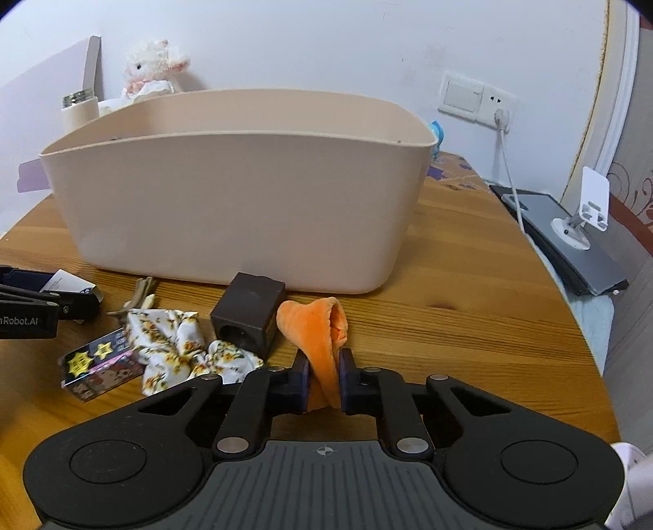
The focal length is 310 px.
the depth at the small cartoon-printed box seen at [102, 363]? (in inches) 5 in or so.
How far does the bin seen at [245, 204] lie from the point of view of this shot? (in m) Depth: 0.16 m.
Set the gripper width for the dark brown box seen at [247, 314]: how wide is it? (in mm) Maybe 35 mm.
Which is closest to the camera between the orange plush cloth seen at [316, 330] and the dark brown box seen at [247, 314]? the orange plush cloth
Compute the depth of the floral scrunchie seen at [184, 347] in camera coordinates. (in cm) Roughly 15 cm from the viewpoint.
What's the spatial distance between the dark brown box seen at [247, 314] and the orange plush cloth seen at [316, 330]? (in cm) Best guess: 5 cm.
